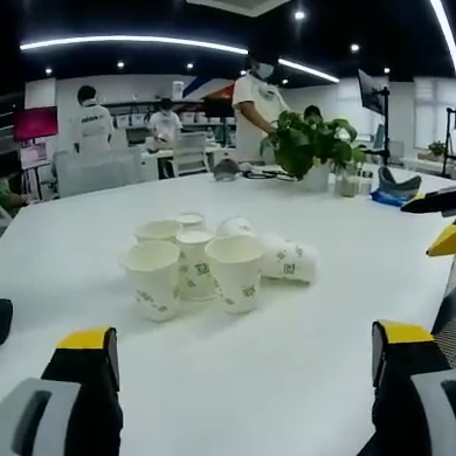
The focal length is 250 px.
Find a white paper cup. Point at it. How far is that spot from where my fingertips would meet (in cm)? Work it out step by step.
Where the fingertips would meet: at (238, 307), depth ≈ 12.4 cm
White paper cup: at (239, 285), depth ≈ 27.6 cm
Ahead = object depth - fingertip depth = 27.6 - 12.4 = 15.2 cm
Right of the fingertips ≈ -0.2 cm
Down from the fingertips ≈ 3.4 cm
Distance = √(ahead² + right² + down²) = √(15.2² + (-0.2)² + 3.4²) = 15.6 cm
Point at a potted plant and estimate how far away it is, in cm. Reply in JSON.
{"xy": [309, 145], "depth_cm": 80.3}
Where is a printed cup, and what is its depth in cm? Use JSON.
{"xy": [160, 229], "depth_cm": 35.3}
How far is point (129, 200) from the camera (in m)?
0.83
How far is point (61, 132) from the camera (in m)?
3.66
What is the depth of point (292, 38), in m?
3.71
